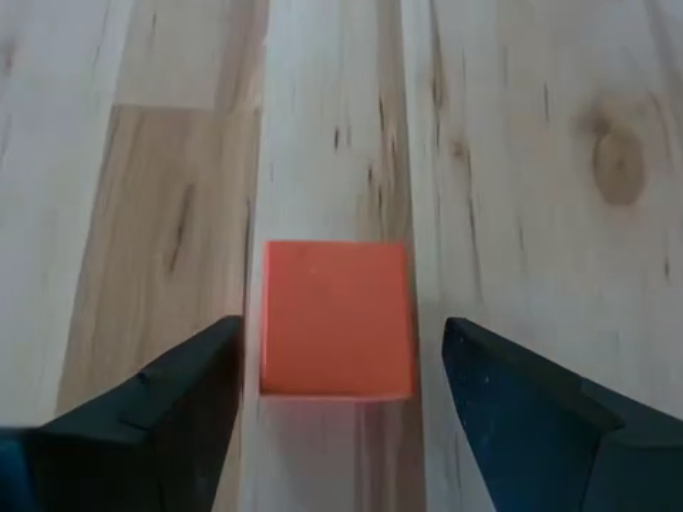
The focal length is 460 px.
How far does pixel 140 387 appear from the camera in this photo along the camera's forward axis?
0.067m

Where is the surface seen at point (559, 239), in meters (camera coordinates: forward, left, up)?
(0.135, -0.062, 0.005)

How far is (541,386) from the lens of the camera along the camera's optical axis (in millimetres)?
75

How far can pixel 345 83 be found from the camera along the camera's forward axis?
144 mm

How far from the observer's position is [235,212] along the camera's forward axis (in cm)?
12.5

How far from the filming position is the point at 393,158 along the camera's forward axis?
0.450 ft

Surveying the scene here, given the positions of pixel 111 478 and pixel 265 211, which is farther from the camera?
pixel 265 211

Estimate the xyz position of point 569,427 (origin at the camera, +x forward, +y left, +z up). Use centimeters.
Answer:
(6.8, -3.3, -2.5)

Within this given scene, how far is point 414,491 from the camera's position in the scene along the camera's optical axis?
108 millimetres

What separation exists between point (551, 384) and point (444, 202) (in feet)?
0.227

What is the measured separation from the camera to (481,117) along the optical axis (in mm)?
146

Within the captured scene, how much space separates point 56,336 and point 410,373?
0.279 ft

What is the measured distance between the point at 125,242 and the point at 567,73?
0.487 feet

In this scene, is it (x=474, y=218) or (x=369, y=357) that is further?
(x=474, y=218)

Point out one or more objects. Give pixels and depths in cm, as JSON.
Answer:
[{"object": "small red-orange cube", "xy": [335, 316], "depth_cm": 9.1}, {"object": "pale wooden plank desk", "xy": [535, 171], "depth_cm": 14.2}]

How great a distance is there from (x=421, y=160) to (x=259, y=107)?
0.051 metres

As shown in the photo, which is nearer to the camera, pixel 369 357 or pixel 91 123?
pixel 369 357

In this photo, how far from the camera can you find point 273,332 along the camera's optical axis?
3.47 inches
